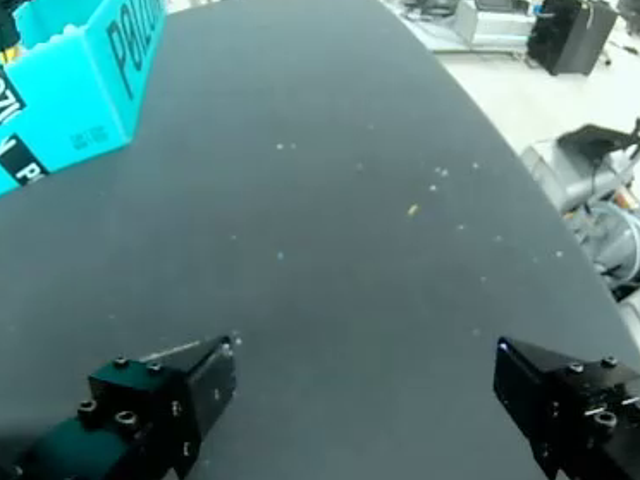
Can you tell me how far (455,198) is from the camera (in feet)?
1.053

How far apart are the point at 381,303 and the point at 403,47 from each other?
39.5 cm

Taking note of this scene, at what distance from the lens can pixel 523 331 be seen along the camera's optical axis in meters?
0.251

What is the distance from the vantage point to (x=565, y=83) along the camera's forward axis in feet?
5.522

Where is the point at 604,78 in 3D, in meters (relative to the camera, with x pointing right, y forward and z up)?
(1.954, 1.768, 1.118)

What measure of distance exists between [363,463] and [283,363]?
0.298ft

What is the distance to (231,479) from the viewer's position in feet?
0.678

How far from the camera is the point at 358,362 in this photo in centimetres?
24.9

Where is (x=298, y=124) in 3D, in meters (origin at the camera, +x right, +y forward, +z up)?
(-0.025, 0.379, 0.123)

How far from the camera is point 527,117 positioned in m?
1.489

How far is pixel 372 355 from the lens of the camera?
0.824 feet

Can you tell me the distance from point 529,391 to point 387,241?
228mm

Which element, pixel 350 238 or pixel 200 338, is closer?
pixel 200 338

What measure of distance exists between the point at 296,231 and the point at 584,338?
266 millimetres

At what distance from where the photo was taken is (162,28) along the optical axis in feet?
1.708

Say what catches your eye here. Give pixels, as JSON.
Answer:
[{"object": "shoebox", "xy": [61, 78]}]

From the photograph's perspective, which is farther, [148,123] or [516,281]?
[148,123]
